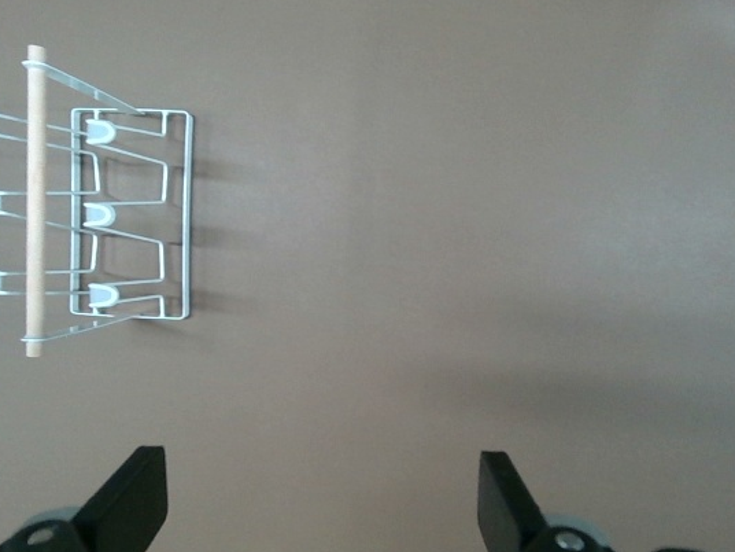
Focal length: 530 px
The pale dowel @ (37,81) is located 41.6 cm from the end effector's fingertips.
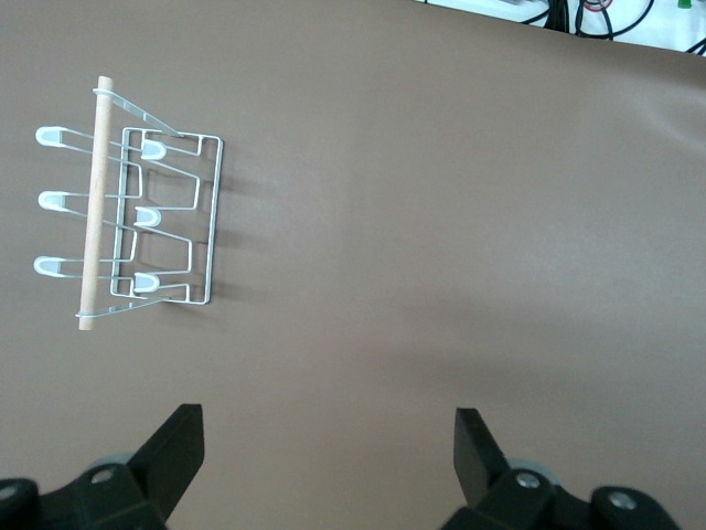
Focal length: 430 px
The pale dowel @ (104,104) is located 40.9 cm from the end effector's fingertips.
